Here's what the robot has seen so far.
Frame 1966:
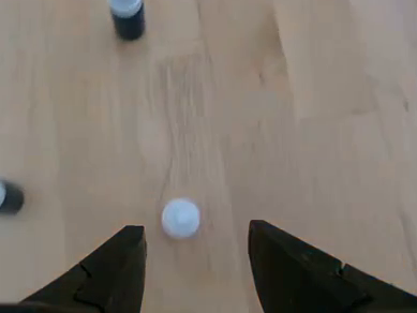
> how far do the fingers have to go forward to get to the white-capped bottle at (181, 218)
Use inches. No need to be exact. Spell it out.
Two inches
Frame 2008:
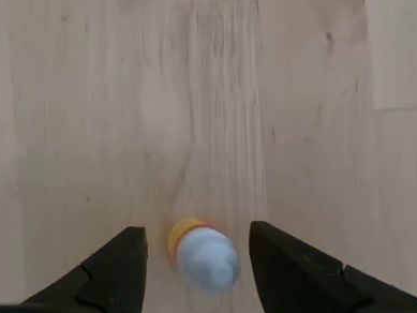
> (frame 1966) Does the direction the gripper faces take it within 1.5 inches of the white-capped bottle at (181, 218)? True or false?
True
